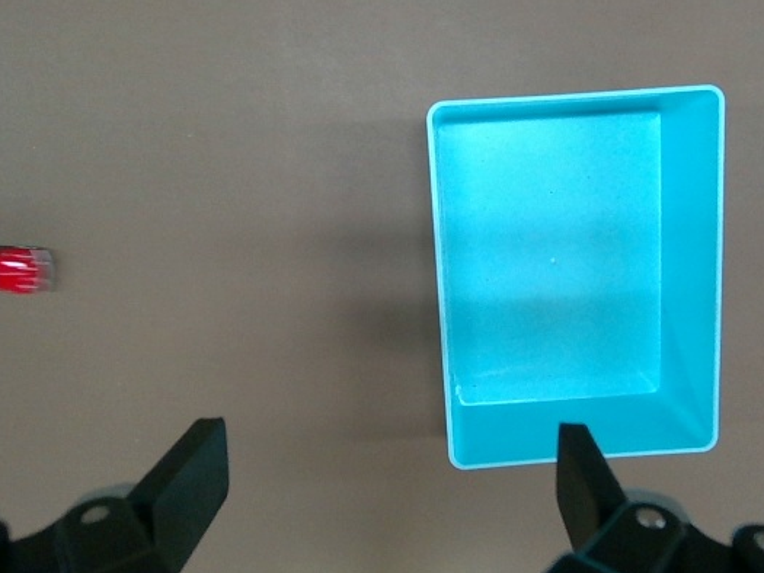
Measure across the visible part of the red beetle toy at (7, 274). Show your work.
True span: about 4.3 cm
Opposite edges: (7, 291), (9, 246)
Span in pixels = sqrt((9 - 7)^2 + (291 - 246)^2) = 45 px
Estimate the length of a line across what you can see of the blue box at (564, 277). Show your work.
True span: about 25.8 cm
Opposite edges: (439, 286), (720, 268)
Span in pixels = sqrt((720 - 439)^2 + (286 - 268)^2) = 282 px
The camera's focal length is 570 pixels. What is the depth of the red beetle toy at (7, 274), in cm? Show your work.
Depth = focal length * true span / span in pixels = 570 * 4.3 / 45 = 54.5 cm
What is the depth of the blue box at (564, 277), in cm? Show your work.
Depth = focal length * true span / span in pixels = 570 * 25.8 / 282 = 52.1 cm
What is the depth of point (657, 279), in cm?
57.3
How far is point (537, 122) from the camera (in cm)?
54.6
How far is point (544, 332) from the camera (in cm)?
58.1
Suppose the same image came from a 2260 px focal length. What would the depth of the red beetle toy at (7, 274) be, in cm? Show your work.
Depth = focal length * true span / span in pixels = 2260 * 4.3 / 45 = 216.0 cm
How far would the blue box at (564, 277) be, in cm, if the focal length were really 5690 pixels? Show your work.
Depth = focal length * true span / span in pixels = 5690 * 25.8 / 282 = 520.6 cm
